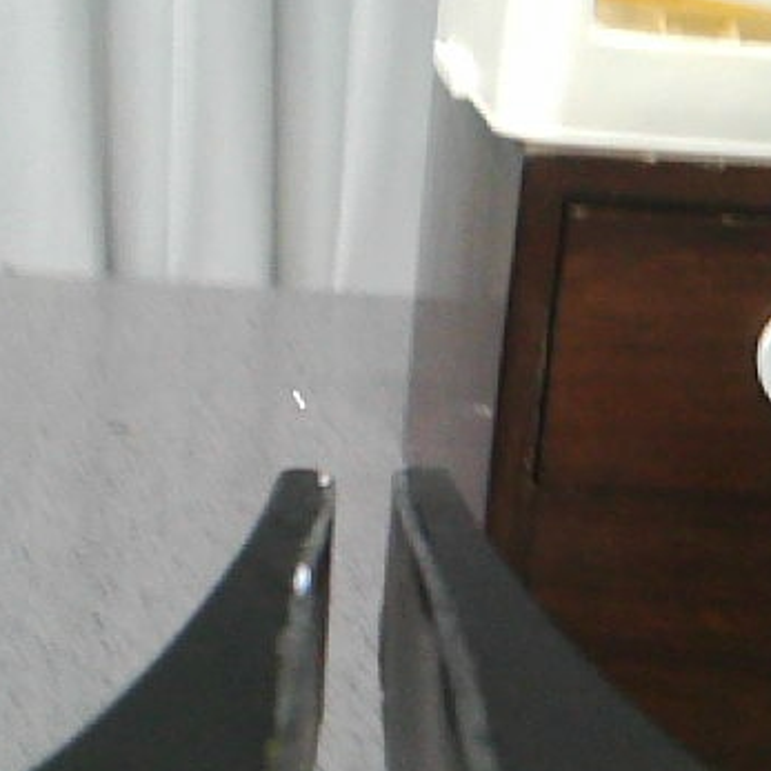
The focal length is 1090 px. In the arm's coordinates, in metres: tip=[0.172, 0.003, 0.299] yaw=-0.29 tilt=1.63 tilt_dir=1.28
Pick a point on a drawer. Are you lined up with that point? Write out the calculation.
Drawer: pixel (669, 292)
Going straight down, the gripper lands: below the picture
Gap right in the picture ~ 0.085 m
Gap up in the picture ~ 0.170 m
Picture right, in the arm's axes = (cos(yaw), sin(yaw)) = (cos(-0.29), sin(-0.29)) = (0.958, -0.286)
Picture up, in the arm's axes = (-sin(yaw), cos(yaw)) = (0.286, 0.958)
Move = gap right * picture right + gap up * picture up = 0.085 * (0.958, -0.286) + 0.170 * (0.286, 0.958) = (0.130, 0.139) m
New position = tip + move = (0.172, 0.003) + (0.130, 0.139) = (0.302, 0.142) m
Length of the move = sqrt(0.130**2 + 0.139**2) = 0.190 m
Lined up (within 0.02 m)? 0.190 >= 0.02, so no
